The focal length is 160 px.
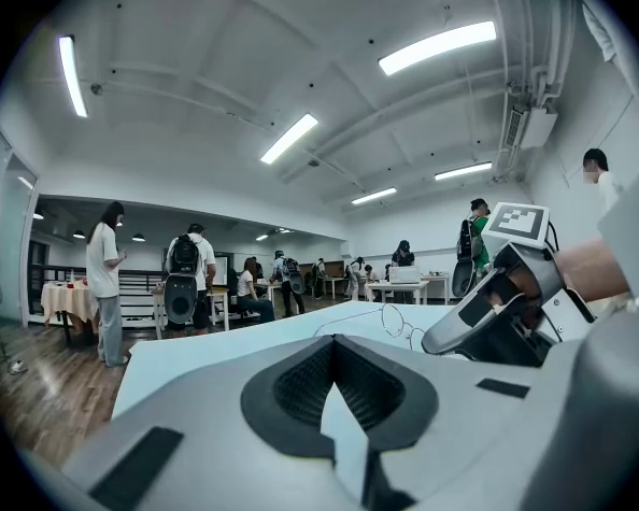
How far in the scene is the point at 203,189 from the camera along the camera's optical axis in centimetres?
266.3

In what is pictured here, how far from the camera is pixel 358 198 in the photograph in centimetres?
417.6

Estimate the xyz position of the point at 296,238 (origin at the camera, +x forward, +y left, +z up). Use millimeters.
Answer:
(6114, 876, 653)

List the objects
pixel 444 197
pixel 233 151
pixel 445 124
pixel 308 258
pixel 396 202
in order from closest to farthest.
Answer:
pixel 445 124 < pixel 233 151 < pixel 444 197 < pixel 396 202 < pixel 308 258

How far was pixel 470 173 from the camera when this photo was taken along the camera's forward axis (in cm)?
291.2

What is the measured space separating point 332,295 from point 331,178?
341.8 centimetres

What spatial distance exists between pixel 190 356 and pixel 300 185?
14.676ft

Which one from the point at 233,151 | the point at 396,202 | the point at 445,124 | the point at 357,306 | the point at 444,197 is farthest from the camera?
the point at 396,202

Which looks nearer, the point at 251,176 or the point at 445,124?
the point at 445,124

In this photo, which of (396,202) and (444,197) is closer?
(444,197)

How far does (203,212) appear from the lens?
271.6 centimetres

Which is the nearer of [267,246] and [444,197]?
[444,197]

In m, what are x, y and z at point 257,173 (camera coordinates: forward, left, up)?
(3.422, 1.434, 1.876)

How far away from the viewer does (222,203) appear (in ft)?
9.633

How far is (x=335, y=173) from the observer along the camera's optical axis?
12.261 feet

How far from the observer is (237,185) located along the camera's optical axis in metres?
3.122

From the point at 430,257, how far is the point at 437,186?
203.2 centimetres

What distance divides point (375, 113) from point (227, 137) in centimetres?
272.7

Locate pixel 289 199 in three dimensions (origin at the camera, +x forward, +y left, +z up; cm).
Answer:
(407.8, 77.3, 144.9)

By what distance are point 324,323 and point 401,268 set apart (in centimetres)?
189.3

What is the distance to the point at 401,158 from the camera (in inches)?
121.16

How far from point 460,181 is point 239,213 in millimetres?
5563

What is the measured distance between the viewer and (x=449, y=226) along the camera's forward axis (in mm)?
3656
